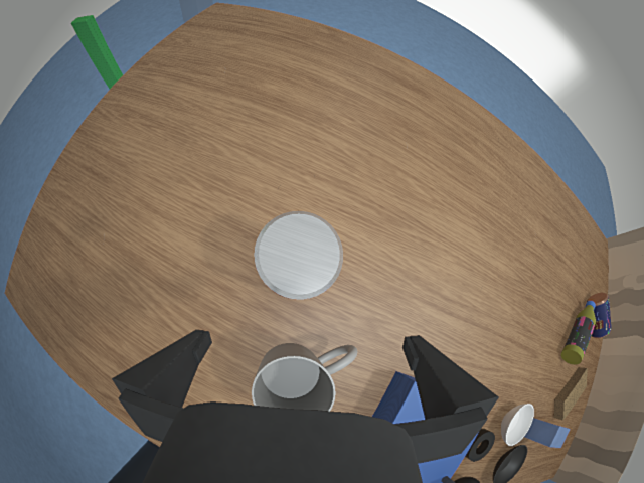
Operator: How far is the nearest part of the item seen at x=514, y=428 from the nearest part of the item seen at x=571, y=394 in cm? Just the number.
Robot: 15.8
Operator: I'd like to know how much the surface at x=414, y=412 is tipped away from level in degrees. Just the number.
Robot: 0
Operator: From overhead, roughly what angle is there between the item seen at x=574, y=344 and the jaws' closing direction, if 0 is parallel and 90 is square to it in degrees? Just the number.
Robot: 39
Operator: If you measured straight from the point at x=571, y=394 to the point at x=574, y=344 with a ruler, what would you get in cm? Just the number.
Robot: 14.3
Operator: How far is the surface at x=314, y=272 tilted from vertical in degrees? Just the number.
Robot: 90
